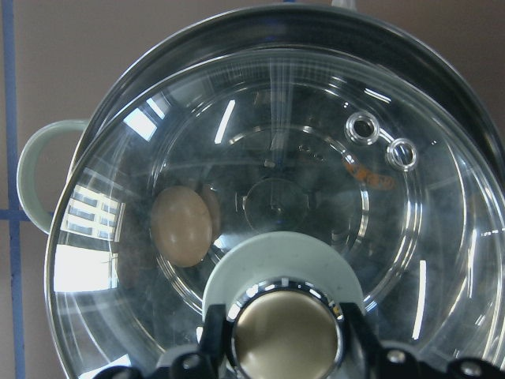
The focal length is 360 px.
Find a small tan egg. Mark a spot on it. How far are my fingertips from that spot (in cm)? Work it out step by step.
Where the fingertips would meet: at (281, 324), depth ~ 16.0 cm
Small tan egg: at (181, 223), depth ~ 24.9 cm
Forward = object depth - fingertip depth = 24.9 - 16.0 = 8.9 cm
Right of the fingertips ~ -6.2 cm
Down from the fingertips ~ -3.5 cm
Straight-line distance = sqrt(forward**2 + right**2 + down**2) = sqrt(8.9**2 + (-6.2)**2 + (-3.5)**2) = 11.4 cm
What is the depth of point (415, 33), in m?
0.30
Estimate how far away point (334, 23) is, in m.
0.19
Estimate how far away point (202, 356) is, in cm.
11.2
